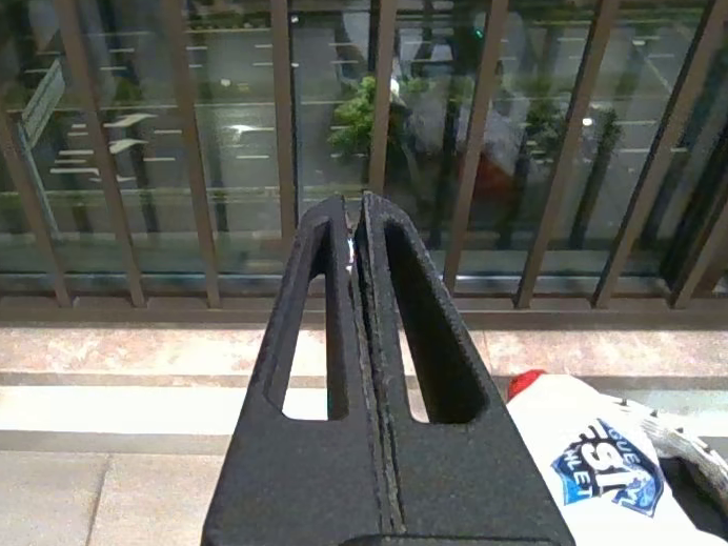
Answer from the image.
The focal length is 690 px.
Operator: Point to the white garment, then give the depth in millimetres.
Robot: (607, 490), 824 millimeters
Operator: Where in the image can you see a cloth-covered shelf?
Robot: I can't spot any cloth-covered shelf.
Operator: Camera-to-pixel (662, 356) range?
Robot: 1270 millimeters
